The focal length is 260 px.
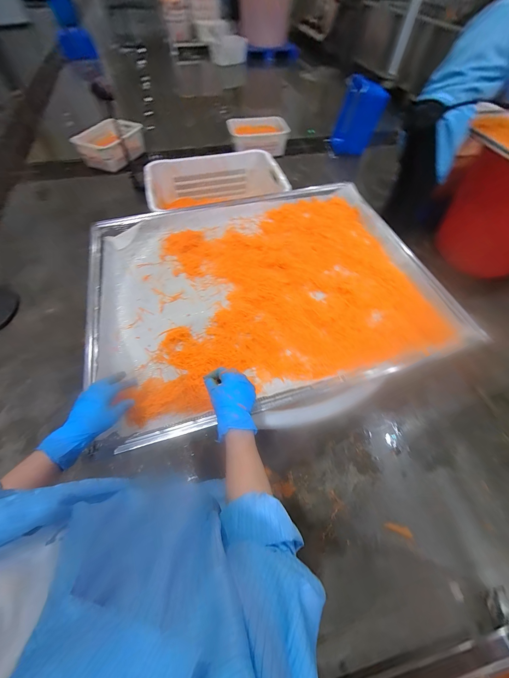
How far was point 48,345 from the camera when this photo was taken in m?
1.587

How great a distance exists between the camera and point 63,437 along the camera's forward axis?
1.348 ft

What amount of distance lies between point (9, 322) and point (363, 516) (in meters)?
2.248

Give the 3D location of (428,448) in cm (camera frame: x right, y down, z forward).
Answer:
(85.4, 54.1, 125.7)

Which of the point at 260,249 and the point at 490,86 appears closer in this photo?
the point at 260,249

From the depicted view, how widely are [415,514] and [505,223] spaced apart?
7.537ft

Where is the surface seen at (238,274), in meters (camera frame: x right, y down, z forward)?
(-0.051, -0.210, 0.832)

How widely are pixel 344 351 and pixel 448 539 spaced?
1067 millimetres

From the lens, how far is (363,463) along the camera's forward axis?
1.207 m

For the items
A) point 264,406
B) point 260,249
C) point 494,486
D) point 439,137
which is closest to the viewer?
point 264,406

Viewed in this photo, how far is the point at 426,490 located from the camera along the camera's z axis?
1.166m

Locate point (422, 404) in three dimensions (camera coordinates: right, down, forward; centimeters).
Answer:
(92.5, 36.4, 141.1)

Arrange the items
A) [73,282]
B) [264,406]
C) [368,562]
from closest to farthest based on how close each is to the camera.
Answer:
[264,406]
[368,562]
[73,282]

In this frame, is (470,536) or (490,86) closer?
(470,536)

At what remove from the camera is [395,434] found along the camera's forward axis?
4.360ft

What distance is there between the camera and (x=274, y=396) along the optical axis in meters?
0.573

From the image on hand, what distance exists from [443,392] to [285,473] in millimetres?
1011

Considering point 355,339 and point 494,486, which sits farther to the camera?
point 494,486

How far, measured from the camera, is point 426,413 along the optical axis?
1375mm

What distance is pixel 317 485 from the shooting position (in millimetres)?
1162

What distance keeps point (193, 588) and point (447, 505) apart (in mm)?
1415

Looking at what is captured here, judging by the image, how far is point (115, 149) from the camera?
2200 mm

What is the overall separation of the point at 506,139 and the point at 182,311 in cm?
218.3
